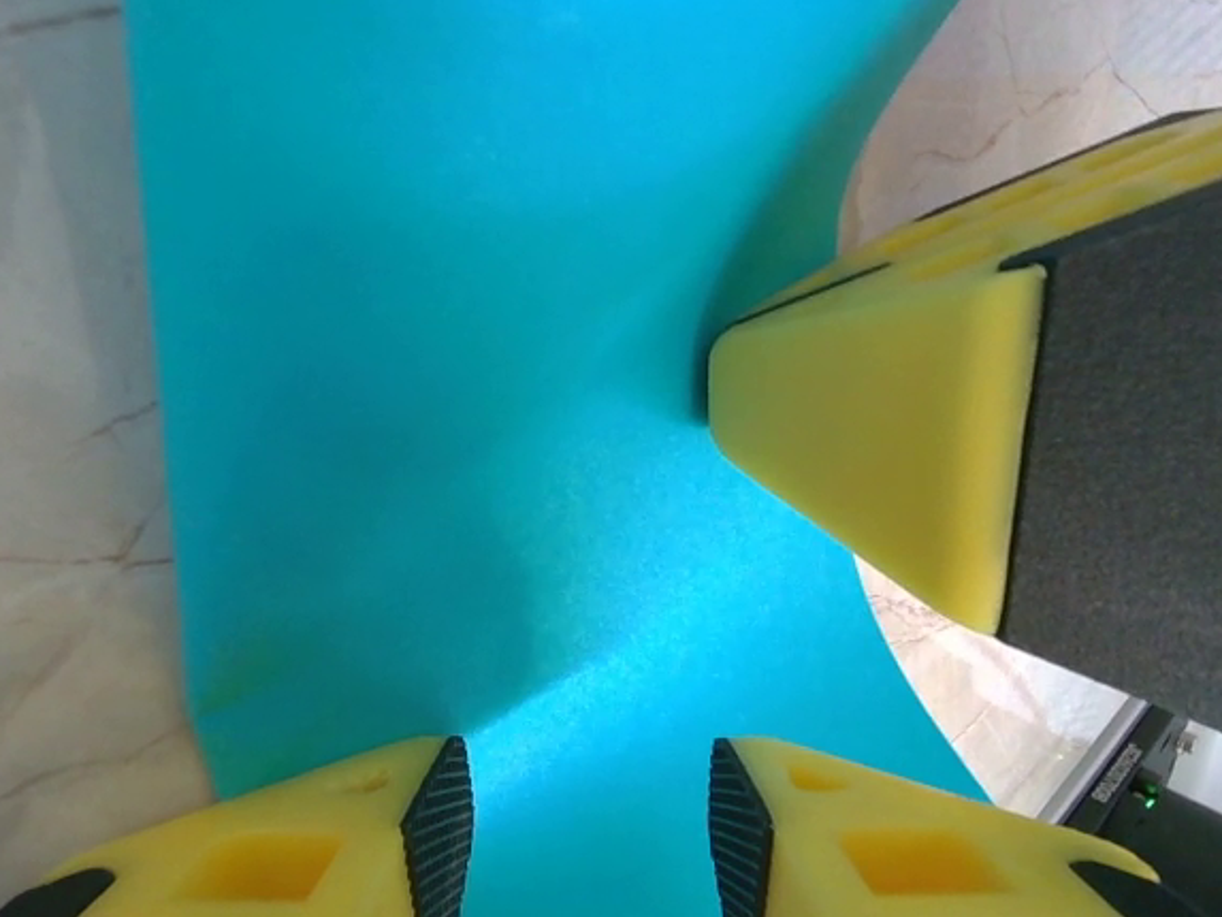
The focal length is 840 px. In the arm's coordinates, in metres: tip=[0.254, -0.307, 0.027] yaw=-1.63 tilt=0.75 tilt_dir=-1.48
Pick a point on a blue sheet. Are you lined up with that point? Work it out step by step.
Blue sheet: pixel (470, 195)
Where the gripper would land, going straight down: (535, 743)
Offset right in the image ≈ -0.007 m
Offset up in the image ≈ 0.062 m
Image right, in the arm's axes = (cos(yaw), sin(yaw)) = (cos(-1.63), sin(-1.63)) = (-0.059, -0.998)
Image up, in the arm's axes = (-sin(yaw), cos(yaw)) = (0.998, -0.059)
Move = offset right · image right + offset up · image up = -0.007 · (-0.059, -0.998) + 0.062 · (0.998, -0.059) = (0.062, 0.003) m
Target = tip + move = (0.254, -0.307) + (0.062, 0.003) = (0.316, -0.304) m
Distance to move = √(0.062² + 0.003²) = 0.062 m
Lined up (within 0.02 m)? 0.062 ≥ 0.02, so no
